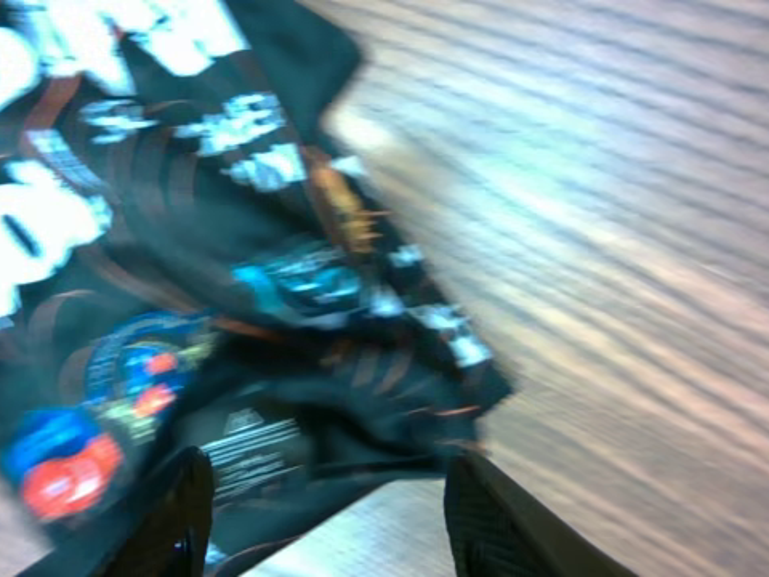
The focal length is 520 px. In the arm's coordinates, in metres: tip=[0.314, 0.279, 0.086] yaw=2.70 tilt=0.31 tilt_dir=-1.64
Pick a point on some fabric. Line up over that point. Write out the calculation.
Fabric: at (104, 217)
Going straight down, the gripper lands at: (357, 352)
Offset right in the image ≈ -0.092 m
Offset up in the image ≈ 0.046 m
Image right, in the arm's axes = (cos(yaw), sin(yaw)) = (cos(2.70), sin(2.70)) = (-0.904, 0.427)
Image up, in the arm's axes = (-sin(yaw), cos(yaw)) = (-0.427, -0.904)
Move = offset right × image right + offset up × image up = -0.092 × (-0.904, 0.427) + 0.046 × (-0.427, -0.904) = (0.064, -0.081) m
New position = tip + move = (0.314, 0.279) + (0.064, -0.081) = (0.378, 0.198) m
Distance to move = √(0.064² + (-0.081)²) = 0.103 m
Already lined up (within 0.02 m)? 0.103 ≥ 0.02, so no
